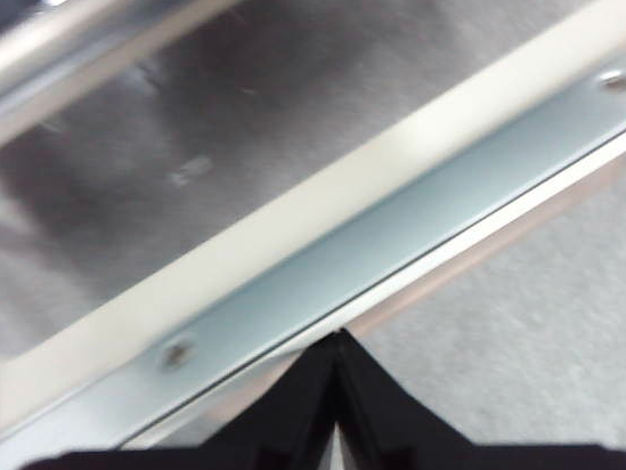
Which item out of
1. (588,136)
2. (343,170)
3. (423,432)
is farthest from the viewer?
(343,170)

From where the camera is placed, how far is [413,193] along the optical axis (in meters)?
0.135

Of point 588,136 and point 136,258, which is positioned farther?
point 136,258

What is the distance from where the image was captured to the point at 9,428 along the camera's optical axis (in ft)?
0.463

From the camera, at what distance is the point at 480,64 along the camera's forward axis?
0.253 metres

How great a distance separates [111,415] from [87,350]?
0.026 m

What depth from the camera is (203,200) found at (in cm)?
25.9

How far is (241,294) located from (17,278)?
178 millimetres

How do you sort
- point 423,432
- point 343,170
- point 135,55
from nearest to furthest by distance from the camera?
point 423,432 < point 343,170 < point 135,55

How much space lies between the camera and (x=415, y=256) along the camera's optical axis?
4.82 inches

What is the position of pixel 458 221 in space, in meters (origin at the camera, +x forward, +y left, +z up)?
(0.123, -0.035, 0.003)

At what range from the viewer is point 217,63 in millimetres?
255

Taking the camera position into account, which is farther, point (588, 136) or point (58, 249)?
point (58, 249)

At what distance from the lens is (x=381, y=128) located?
25.6cm

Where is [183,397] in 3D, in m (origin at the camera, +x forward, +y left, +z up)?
(0.123, 0.031, -0.038)

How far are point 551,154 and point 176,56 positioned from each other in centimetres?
19.2

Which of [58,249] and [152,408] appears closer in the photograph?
[152,408]

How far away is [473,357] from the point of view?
263mm

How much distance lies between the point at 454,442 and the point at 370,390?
0.022 m

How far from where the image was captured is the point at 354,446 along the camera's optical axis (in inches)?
3.75

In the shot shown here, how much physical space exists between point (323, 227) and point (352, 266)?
0.017 m

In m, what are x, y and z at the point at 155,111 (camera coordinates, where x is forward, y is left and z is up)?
(0.257, 0.076, 0.060)

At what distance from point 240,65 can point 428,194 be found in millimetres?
156
